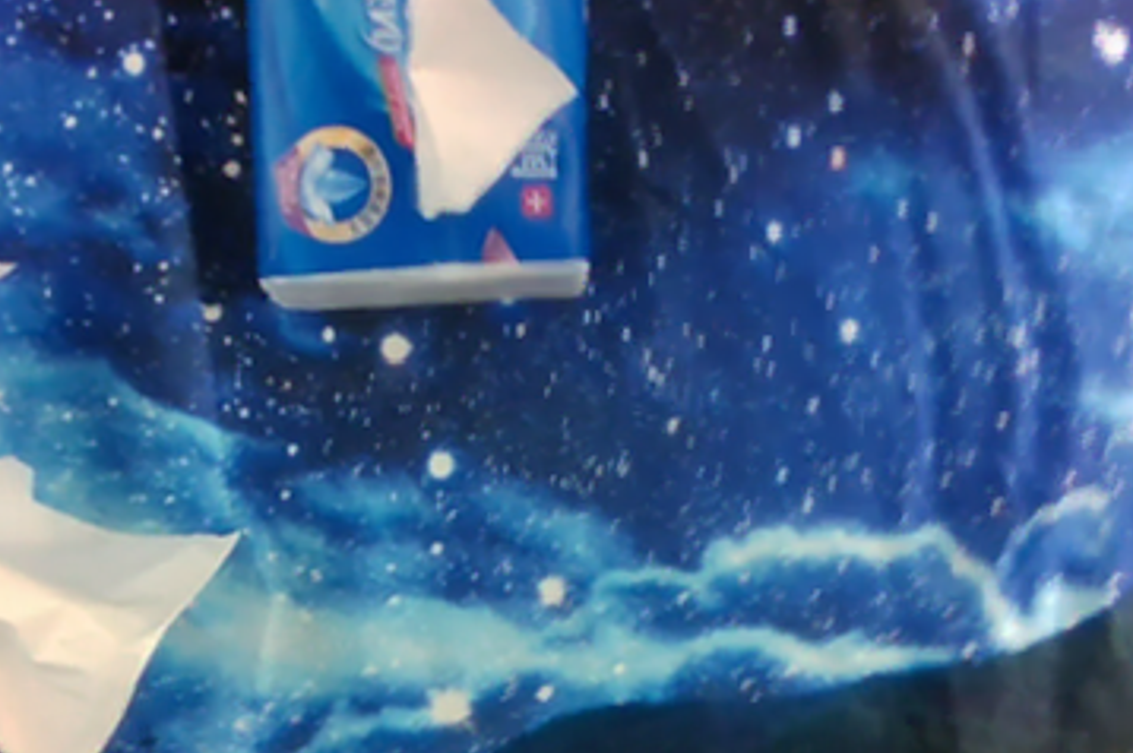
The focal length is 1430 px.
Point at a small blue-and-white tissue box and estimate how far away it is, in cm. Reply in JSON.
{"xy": [422, 131], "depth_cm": 37.8}
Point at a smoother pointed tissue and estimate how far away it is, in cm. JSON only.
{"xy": [473, 74], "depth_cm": 37.1}
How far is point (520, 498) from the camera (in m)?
0.440
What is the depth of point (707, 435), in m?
0.438
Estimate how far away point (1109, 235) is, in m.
0.433
